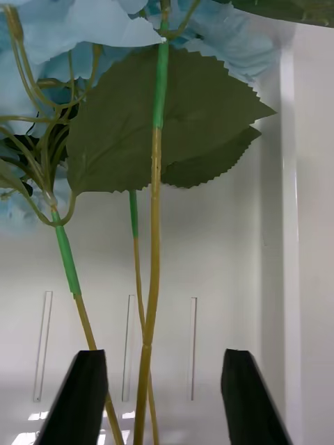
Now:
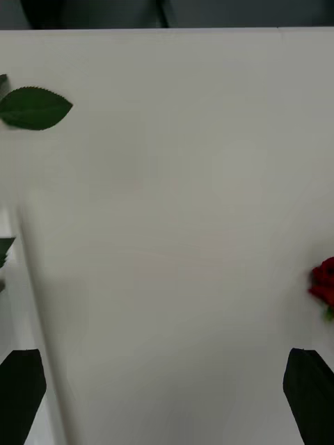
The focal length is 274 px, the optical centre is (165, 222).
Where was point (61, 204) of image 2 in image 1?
[313, 85]
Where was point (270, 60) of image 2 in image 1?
out of view
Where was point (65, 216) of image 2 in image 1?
[315, 97]
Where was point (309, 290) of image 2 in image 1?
out of view
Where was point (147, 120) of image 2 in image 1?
out of view
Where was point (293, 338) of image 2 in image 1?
out of view
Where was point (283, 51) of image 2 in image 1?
out of view
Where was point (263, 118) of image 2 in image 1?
out of view
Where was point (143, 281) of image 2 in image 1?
out of view
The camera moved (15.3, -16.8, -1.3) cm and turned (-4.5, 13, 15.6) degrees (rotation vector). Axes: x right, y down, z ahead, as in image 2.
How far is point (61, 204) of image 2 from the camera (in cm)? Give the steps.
In image 1: (313, 85)
Lens distortion: small
Without the rotation = (313, 85) rotated by (4.5, -13, -15.6) degrees = (204, 43)
Disparity in y = 43 - 204 = -161 px
Pixels from centre = 43 - 222 = -179 px
Depth = (focal length * move down - pixels from centre * move ahead) / disparity = (274 * (-16.8) - (-179) * (-1.3)) / (-161) = (-4603.2 - 232.7) / (-161) = -4835.9 / (-161) = 30.0 cm
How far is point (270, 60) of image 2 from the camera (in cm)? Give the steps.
In image 1: out of view, so can't triangulate
Depth by eye ≈ 42.0 cm
